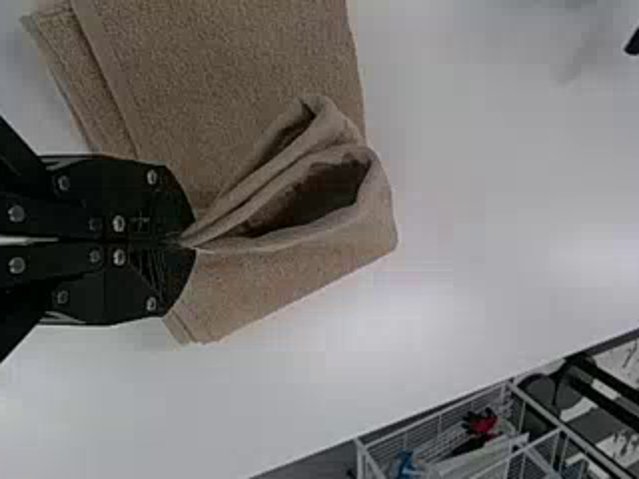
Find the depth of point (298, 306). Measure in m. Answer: 0.370 m
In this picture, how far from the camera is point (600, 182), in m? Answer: 0.480 m
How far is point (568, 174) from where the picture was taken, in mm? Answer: 453 mm
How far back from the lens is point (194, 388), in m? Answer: 0.356 m
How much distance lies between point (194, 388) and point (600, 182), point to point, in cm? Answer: 47.9 cm
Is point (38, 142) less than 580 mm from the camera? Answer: yes
